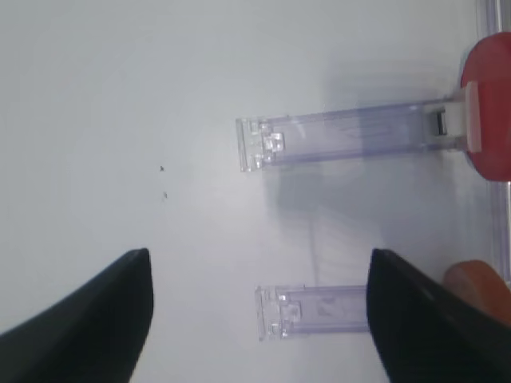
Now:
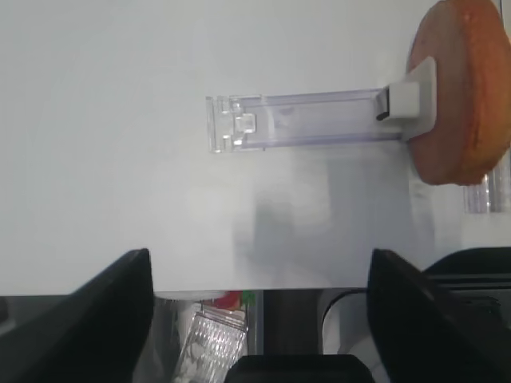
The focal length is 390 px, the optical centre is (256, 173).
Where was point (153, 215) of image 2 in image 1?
out of view
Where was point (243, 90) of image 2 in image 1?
[288, 283]
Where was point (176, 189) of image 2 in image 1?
[231, 369]
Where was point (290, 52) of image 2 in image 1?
[330, 250]
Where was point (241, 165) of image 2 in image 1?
[289, 350]
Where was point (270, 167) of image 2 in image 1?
[316, 353]
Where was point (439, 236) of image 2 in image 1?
out of view
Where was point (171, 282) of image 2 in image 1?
out of view
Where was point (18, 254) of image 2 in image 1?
out of view
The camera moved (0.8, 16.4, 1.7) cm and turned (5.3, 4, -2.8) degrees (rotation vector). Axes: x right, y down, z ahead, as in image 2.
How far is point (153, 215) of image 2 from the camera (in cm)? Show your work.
Match in image 1: out of view, so can't triangulate
Depth: about 26.8 cm
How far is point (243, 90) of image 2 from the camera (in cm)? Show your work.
Match in image 1: (288, 283)
Lens distortion: small
With the camera's turn undone = (288, 283) rotated by (-5.3, -4, 2.8) degrees = (255, 324)
Parallax in y = 324 - 90 = 234 px
Pixels from centre = 324 - 173 = 151 px
Depth = (focal length * move down - pixels from centre * move ahead) / parallax = (390 * 16.4 - 151 * 1.7) / 234 = (6396 - 256.7) / 234 = 6139.3 / 234 = 26.2 cm
